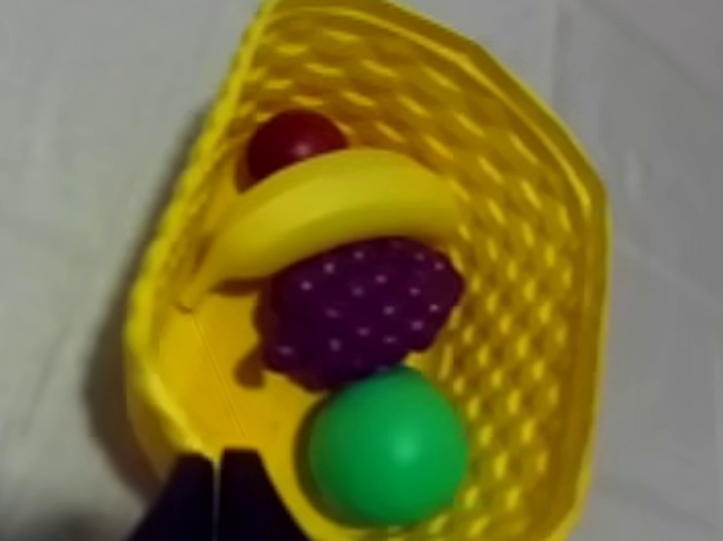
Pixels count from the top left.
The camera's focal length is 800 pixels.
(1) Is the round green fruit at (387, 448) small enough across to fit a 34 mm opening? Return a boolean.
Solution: False
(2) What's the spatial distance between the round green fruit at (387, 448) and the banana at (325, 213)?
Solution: Best guess: 96 mm.
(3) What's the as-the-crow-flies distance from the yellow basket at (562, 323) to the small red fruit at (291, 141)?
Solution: My estimate is 142 mm.
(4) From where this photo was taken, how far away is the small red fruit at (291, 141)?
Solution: That's 343 mm.
